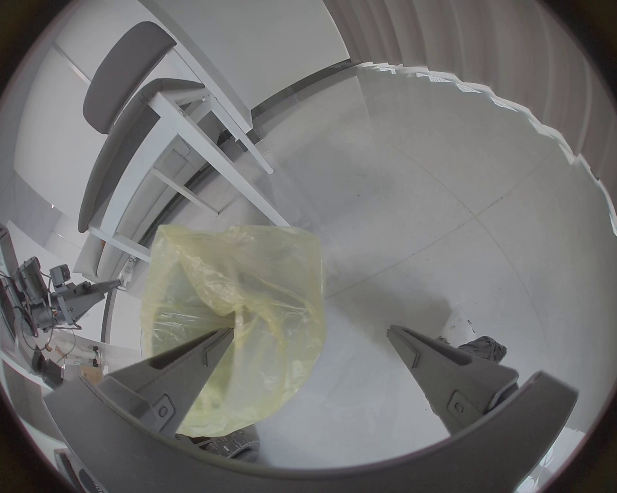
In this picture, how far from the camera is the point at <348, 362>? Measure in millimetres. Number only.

271

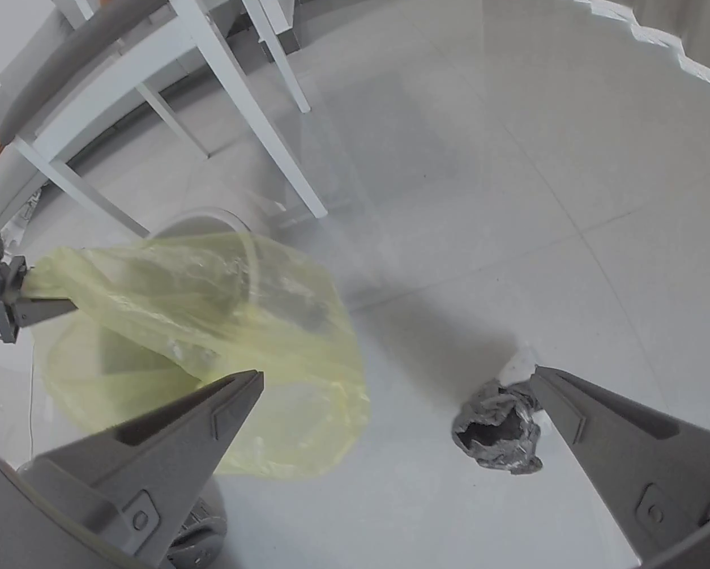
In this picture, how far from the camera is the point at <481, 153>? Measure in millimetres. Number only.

484

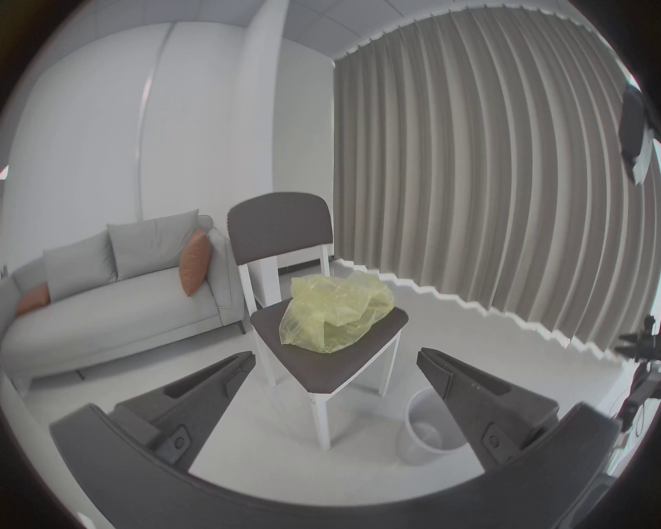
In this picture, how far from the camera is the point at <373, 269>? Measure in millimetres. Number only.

2013

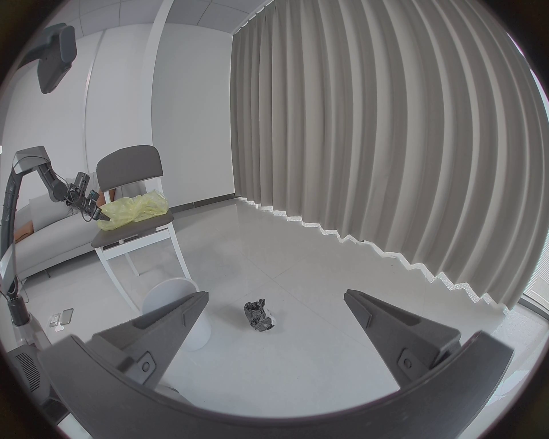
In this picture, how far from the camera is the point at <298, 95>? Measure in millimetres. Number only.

1116

